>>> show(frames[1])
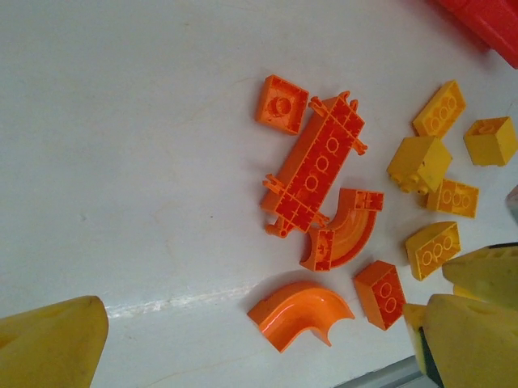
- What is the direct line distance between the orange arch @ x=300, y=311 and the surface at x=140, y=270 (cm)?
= 11.9
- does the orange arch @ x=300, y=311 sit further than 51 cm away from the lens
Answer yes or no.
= no
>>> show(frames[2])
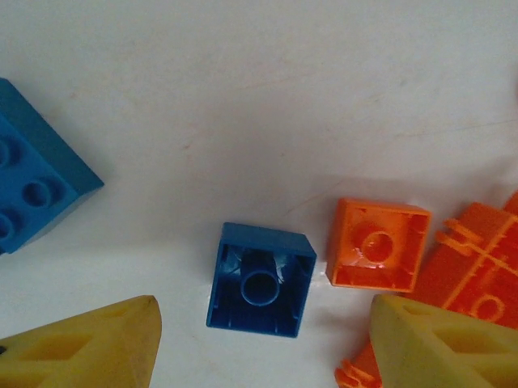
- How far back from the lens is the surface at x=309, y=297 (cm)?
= 13.2
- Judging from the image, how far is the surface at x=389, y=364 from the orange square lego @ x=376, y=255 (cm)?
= 4.5
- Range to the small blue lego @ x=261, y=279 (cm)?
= 11.3
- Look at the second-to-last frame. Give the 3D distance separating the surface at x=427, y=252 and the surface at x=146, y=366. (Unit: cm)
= 24.6
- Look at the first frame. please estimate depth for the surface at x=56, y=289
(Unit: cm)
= 17.2
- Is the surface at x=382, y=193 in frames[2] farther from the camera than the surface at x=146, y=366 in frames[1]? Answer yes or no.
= no
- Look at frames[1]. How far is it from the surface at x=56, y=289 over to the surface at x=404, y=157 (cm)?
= 27.4
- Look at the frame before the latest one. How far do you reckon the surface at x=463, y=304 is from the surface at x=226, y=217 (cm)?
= 15.4
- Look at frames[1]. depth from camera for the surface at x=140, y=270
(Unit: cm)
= 19.2
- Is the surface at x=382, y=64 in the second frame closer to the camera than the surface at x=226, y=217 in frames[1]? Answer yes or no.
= yes
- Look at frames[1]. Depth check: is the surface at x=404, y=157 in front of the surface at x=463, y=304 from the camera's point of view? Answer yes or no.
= no
